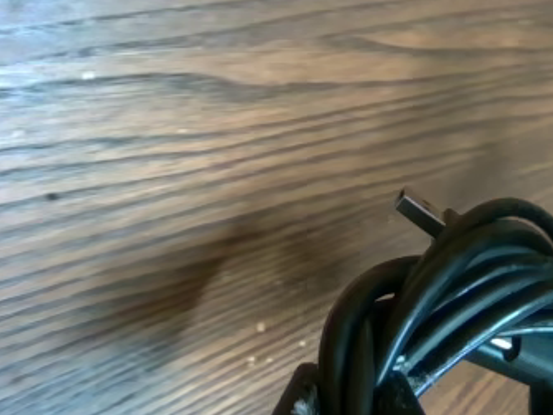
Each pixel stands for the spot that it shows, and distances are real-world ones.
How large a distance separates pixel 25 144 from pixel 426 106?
13.8 cm

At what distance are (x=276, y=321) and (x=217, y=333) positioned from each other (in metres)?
0.021

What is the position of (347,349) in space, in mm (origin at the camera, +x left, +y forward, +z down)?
(-12, 91, 24)

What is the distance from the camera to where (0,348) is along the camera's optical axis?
0.129 m

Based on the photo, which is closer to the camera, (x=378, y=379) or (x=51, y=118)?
(x=378, y=379)

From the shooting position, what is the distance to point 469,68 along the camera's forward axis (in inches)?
8.43

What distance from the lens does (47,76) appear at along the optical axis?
0.126 meters

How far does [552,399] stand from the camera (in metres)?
0.124

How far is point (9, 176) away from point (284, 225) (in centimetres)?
7.6

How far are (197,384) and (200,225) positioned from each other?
0.153 ft

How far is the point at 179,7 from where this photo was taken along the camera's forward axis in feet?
0.459

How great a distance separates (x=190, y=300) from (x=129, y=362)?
0.072 feet

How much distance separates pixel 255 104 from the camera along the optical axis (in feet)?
0.516

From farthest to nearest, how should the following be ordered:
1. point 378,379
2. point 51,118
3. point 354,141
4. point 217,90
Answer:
point 354,141, point 217,90, point 51,118, point 378,379

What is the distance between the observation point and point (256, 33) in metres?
0.154

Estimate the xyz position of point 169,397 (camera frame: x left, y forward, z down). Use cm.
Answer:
(2.9, 15.6, 5.3)

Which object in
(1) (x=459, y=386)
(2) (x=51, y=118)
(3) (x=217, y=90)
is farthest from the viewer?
(1) (x=459, y=386)

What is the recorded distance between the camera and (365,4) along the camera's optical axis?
176mm

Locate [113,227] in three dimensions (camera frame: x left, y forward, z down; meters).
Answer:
(0.039, 0.139, 0.005)

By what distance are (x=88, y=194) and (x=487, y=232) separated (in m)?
0.093

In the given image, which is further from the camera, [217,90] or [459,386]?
[459,386]

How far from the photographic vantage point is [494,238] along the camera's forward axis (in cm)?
11.0
